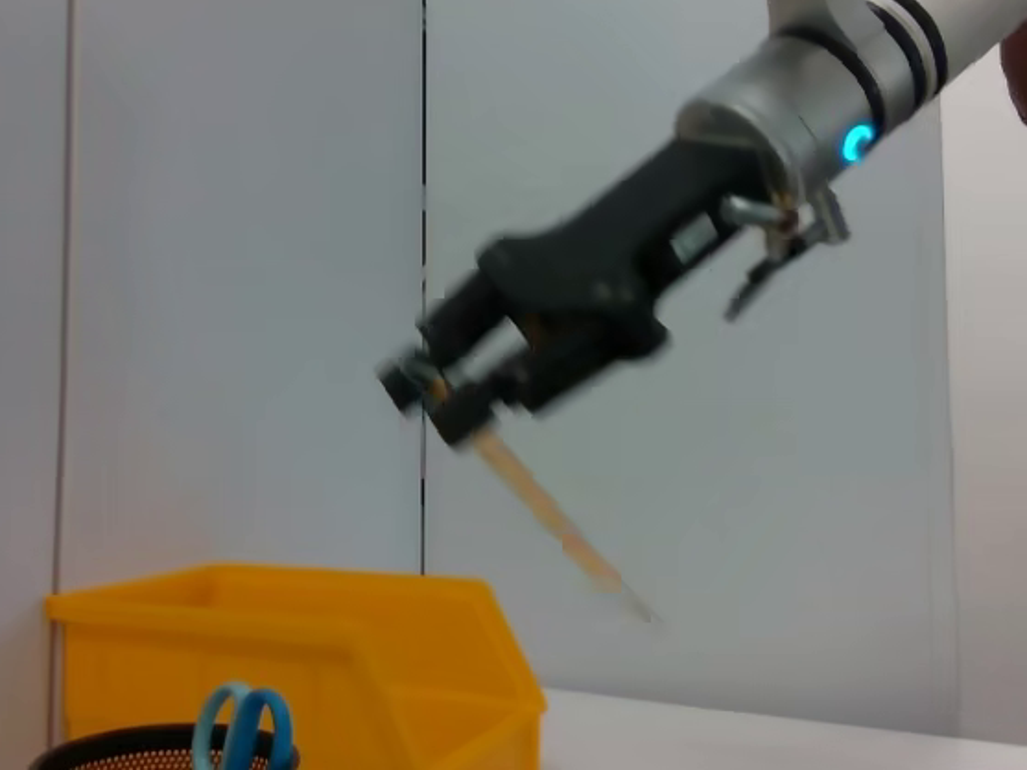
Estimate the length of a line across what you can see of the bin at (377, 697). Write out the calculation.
Actual size: about 24.0 cm
Edge pixels: (64, 657), (536, 680)
Apparent size = sqrt((536 - 64)^2 + (680 - 657)^2) = 473 px
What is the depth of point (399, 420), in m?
0.901
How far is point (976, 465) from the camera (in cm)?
174.8
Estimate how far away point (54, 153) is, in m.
0.579
